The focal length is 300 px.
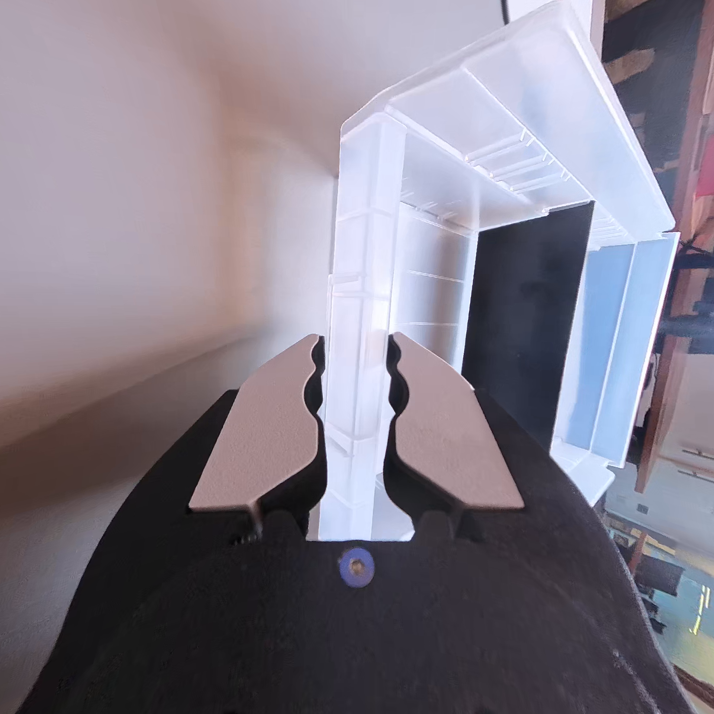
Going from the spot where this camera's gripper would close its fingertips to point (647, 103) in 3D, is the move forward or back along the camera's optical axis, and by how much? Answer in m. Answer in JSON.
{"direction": "forward", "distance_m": 0.914}

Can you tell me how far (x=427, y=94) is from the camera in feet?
0.34

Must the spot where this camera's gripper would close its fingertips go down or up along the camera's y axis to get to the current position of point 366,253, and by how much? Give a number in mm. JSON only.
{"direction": "up", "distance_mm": 33}

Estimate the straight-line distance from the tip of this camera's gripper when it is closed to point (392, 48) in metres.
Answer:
0.16

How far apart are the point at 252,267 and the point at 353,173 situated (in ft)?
0.20

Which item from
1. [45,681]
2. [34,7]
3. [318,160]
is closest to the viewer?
[45,681]

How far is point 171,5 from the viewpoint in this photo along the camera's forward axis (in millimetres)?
106

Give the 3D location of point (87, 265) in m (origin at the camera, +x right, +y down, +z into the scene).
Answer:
(-0.094, -0.032, 0.104)

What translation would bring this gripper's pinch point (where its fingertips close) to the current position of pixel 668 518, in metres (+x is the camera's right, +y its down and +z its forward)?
(4.501, 2.341, 4.190)

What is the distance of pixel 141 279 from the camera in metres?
0.11

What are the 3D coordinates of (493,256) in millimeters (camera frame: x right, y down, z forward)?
(103, -76, 226)

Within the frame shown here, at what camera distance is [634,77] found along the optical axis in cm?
118.6

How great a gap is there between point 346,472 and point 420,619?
0.307 feet

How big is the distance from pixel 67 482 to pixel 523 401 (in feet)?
0.82

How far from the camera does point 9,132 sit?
0.291ft

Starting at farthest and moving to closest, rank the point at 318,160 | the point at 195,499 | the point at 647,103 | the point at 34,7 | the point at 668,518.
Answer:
the point at 668,518, the point at 647,103, the point at 318,160, the point at 34,7, the point at 195,499

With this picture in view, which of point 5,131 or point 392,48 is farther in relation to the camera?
point 392,48

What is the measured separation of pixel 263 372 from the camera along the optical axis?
0.10 meters

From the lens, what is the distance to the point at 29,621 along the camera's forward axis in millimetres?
111

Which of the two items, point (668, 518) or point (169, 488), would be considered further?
point (668, 518)

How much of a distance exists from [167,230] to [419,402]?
0.12 m

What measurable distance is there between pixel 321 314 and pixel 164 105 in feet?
0.34

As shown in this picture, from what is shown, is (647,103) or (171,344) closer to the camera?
(171,344)

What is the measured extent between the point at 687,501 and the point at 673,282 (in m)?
4.95

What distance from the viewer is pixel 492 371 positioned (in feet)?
0.77

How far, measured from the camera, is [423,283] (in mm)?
207

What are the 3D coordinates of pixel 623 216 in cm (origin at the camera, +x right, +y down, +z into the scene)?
(18.6, -9.8, 20.9)
